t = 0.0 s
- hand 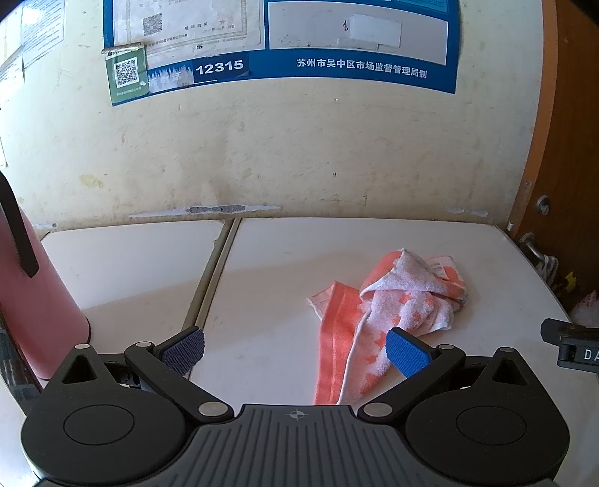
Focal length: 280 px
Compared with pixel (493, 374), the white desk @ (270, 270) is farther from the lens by 363 mm.
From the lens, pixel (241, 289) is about 397 mm away.
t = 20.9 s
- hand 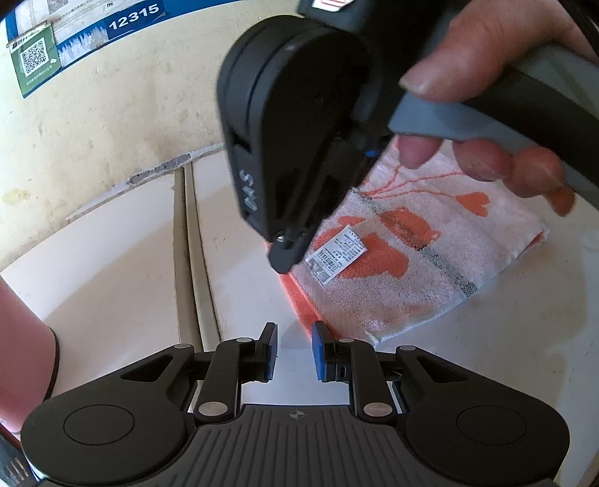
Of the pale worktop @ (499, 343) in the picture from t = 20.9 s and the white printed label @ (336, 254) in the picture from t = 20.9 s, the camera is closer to the pale worktop.
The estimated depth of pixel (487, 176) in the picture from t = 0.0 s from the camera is 525 mm.
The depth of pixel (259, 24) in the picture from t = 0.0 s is 358 mm.
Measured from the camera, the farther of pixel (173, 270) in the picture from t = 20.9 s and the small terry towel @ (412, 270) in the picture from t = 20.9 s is pixel (173, 270) in the picture from t = 20.9 s.
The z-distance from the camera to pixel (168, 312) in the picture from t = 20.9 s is 220 mm.
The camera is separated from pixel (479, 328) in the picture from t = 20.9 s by 161 mm.
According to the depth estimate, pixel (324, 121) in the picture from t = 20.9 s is 78 mm from the camera.
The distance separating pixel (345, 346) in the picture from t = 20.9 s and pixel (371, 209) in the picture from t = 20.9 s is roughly 182 mm.
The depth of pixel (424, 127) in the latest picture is 82 mm.
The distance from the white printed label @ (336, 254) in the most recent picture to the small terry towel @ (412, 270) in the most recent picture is 62 mm.
